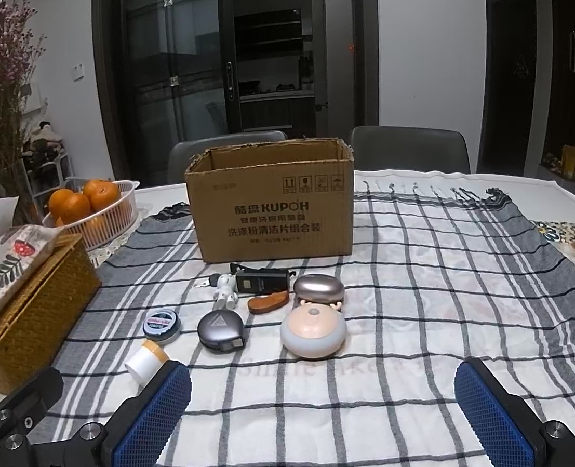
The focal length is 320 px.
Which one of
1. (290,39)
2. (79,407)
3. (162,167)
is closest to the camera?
(79,407)

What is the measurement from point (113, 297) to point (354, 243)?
1.296 ft

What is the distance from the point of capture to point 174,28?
1451mm

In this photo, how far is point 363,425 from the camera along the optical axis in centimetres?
23.8

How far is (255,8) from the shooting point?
9.495 feet

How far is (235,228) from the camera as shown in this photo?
454 mm

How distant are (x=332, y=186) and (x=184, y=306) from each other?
0.254 meters

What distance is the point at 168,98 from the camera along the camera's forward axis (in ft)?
5.432

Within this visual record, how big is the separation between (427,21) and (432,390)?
1668mm

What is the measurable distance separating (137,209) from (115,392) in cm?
57.4

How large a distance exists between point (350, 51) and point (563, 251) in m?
1.567

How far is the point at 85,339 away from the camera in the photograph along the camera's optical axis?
36.1 cm

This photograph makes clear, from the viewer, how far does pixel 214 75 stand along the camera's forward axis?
158.4 centimetres

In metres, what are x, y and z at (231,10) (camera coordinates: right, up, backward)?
(-0.325, 1.196, -1.389)

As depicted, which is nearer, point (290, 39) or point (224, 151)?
point (224, 151)

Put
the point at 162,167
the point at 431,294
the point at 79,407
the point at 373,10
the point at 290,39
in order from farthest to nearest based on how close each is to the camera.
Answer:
the point at 290,39
the point at 162,167
the point at 373,10
the point at 431,294
the point at 79,407

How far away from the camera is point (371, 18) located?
4.193ft

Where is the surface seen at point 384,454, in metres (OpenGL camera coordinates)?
(0.076, -0.181, -0.209)

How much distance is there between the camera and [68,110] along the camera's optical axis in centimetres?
156.5

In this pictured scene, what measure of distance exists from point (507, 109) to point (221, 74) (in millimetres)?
2745

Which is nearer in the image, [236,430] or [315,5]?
[236,430]

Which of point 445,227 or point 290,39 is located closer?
point 445,227

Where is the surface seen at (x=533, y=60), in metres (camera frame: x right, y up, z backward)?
(2.199, 1.731, -2.005)
